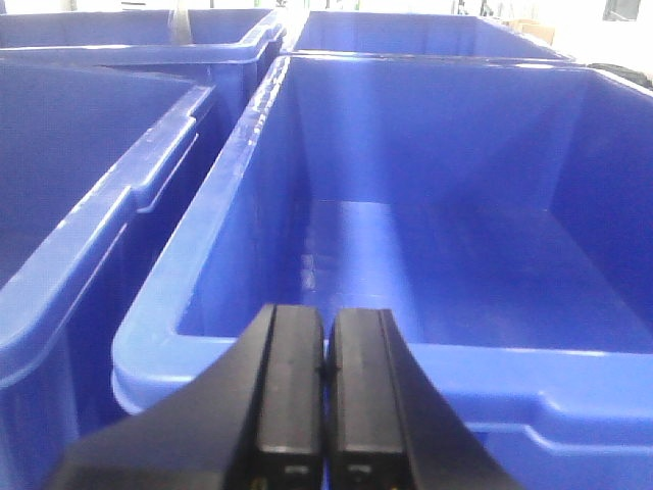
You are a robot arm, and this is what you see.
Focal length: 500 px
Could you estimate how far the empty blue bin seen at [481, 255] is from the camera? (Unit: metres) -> 0.506 metres
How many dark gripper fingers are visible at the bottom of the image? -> Two fingers.
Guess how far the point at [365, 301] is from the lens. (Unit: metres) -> 0.431 metres
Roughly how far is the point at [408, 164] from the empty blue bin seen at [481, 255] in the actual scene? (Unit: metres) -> 0.137 metres
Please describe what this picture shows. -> The picture shows a robot's dark gripper fingers positioned over the near edge of an empty blue plastic bin, with further blue bins to the left and behind.
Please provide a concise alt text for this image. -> A dark two-fingered gripper faces an empty blue bin with other blue bins around it.
